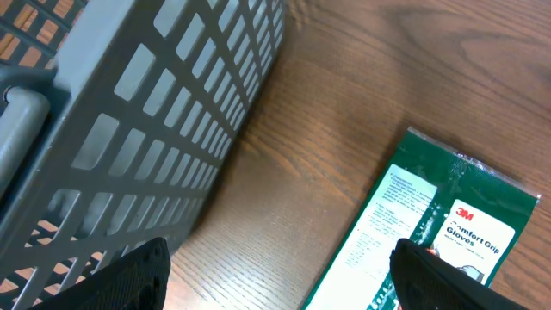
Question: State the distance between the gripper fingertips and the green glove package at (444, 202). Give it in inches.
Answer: 9.9 in in a straight line.

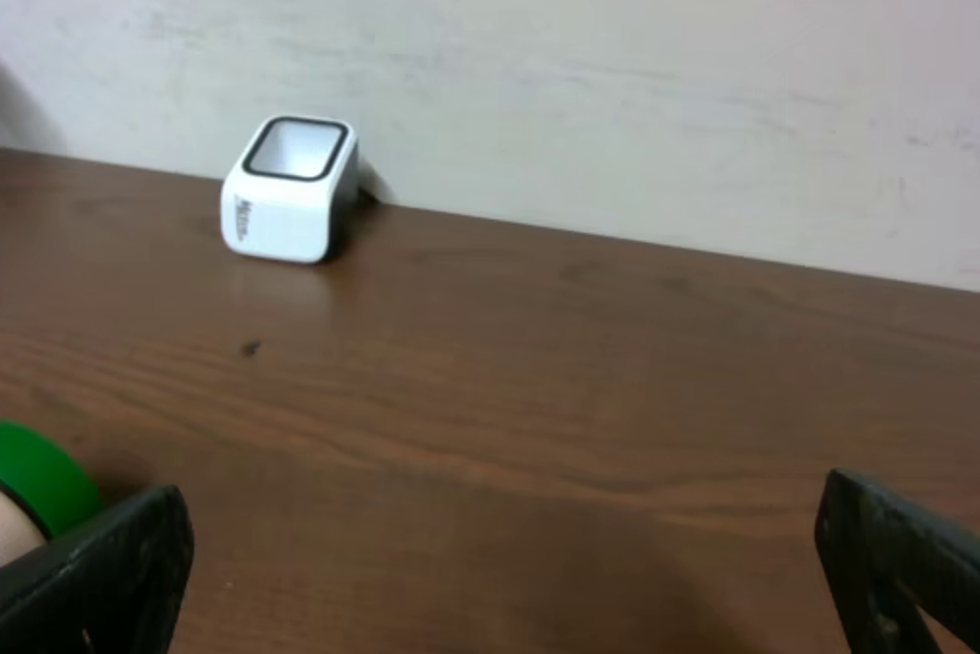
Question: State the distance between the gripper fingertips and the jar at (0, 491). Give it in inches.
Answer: 8.4 in in a straight line.

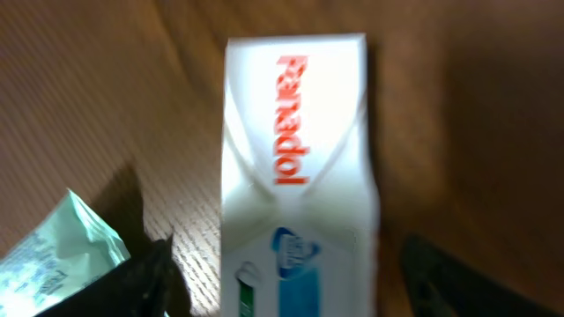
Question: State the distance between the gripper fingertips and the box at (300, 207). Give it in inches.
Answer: 0.8 in in a straight line.

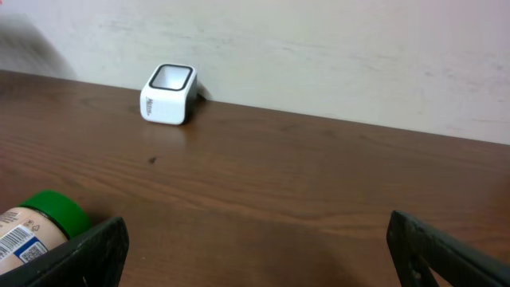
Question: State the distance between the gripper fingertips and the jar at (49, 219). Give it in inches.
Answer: 8.4 in in a straight line.

